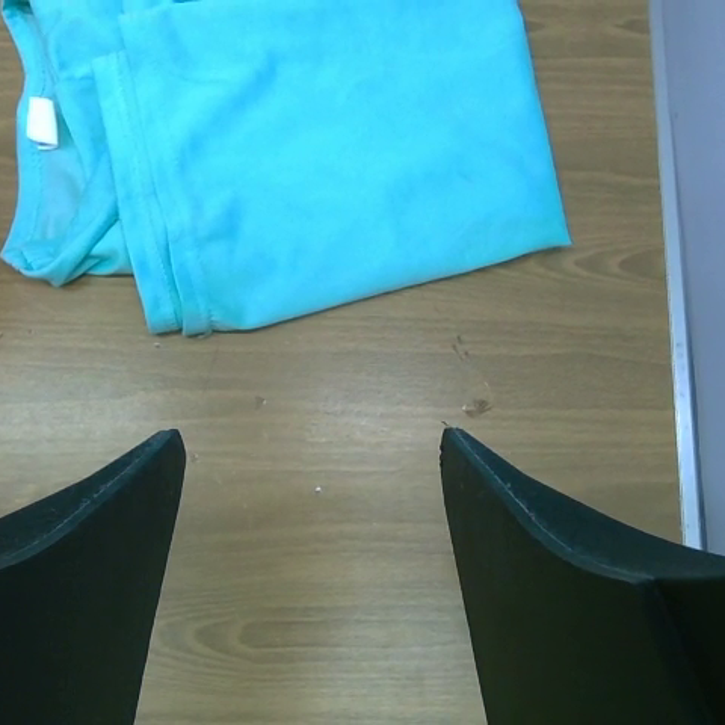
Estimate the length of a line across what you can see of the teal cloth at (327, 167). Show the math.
Physical size ~ 31.8 cm
Opposite edges: (20, 167), (553, 167)
Apparent size = 553 - 20 = 533 px
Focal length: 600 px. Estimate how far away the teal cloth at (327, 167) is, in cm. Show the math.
Distance from the camera = focal length * physical size / apparent size = 600 * 31.8 / 533 = 35.8 cm
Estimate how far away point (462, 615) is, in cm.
32.3
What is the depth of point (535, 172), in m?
0.35
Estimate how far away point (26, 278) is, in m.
0.34
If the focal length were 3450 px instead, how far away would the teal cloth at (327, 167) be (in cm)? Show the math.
Distance from the camera = focal length * physical size / apparent size = 3450 * 31.8 / 533 = 205.8 cm
